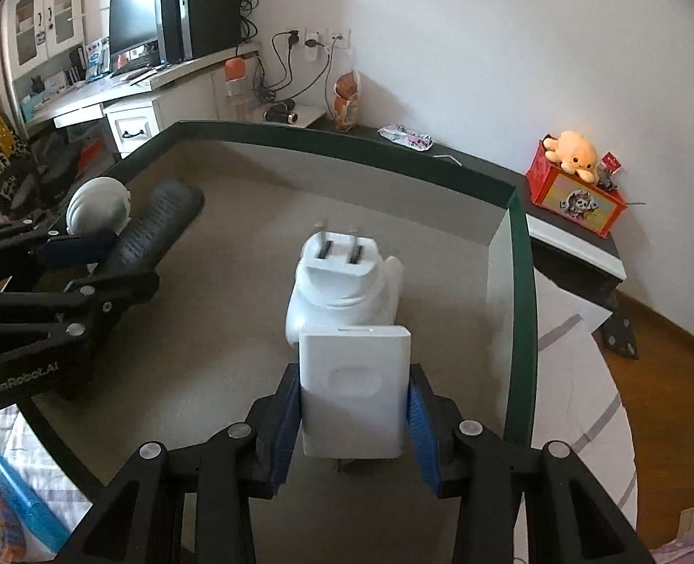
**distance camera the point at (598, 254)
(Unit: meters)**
0.721 m

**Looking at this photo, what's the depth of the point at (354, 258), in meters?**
0.122 m

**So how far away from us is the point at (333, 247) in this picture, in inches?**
4.9 in

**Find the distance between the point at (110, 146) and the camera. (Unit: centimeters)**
147.6 cm

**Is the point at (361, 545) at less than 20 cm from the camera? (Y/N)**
Y

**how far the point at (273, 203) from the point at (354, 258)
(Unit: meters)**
0.128 m

